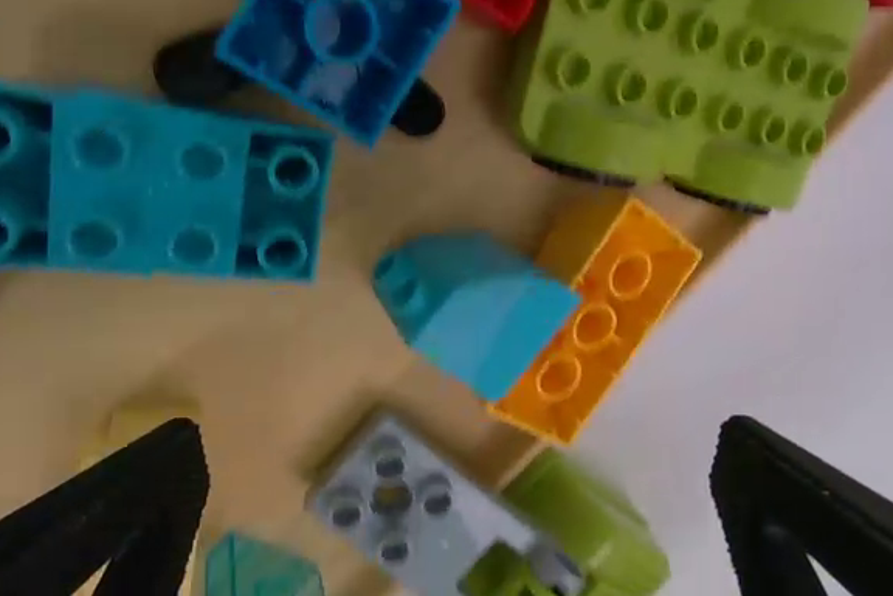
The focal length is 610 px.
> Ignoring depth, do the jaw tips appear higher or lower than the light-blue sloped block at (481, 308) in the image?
lower
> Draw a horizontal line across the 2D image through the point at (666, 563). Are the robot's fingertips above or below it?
above
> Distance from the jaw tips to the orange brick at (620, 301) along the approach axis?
3 inches
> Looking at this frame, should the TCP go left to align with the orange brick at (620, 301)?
no
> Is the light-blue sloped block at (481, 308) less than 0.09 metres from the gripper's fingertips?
yes
